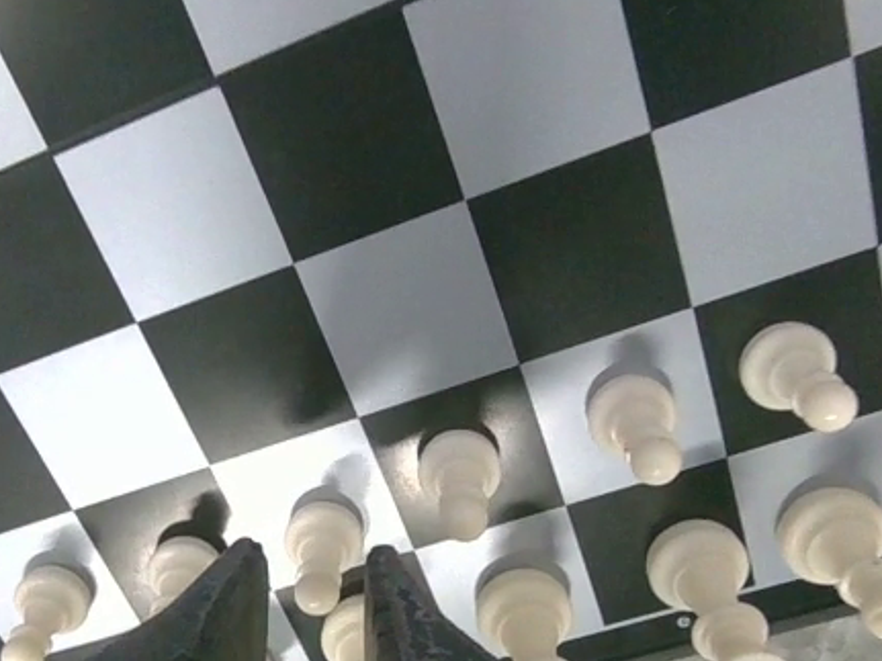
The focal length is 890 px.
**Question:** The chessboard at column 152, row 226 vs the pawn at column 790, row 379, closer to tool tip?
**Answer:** The chessboard.

